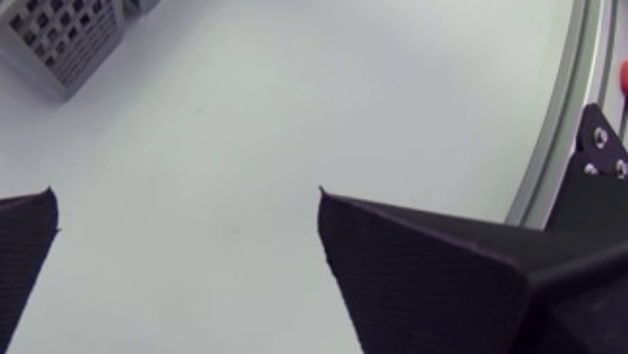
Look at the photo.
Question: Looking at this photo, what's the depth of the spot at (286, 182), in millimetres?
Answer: around 229 millimetres

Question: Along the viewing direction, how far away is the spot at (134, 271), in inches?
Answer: around 7.9 inches

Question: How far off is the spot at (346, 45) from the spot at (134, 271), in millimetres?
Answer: around 168 millimetres

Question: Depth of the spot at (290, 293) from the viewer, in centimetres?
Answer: around 22.9 centimetres

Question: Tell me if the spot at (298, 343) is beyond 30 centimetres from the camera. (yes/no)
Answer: no

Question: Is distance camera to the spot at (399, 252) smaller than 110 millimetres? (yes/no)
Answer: yes

